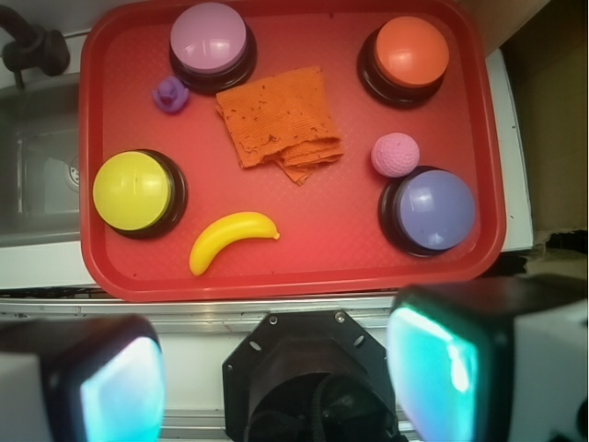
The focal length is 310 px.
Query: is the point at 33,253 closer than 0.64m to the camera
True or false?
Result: True.
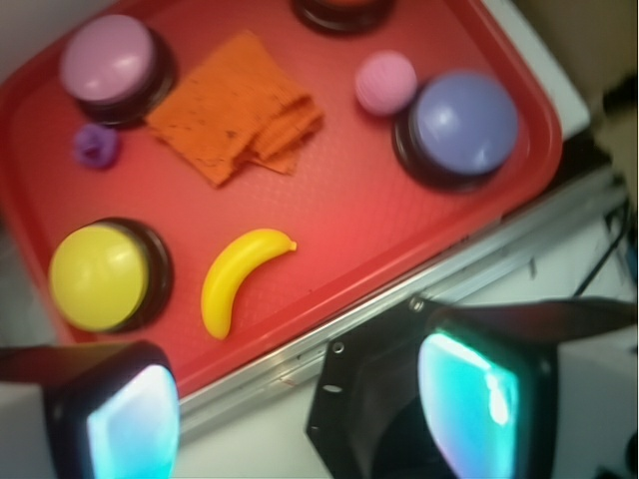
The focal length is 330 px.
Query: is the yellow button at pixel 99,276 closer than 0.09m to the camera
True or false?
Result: False.
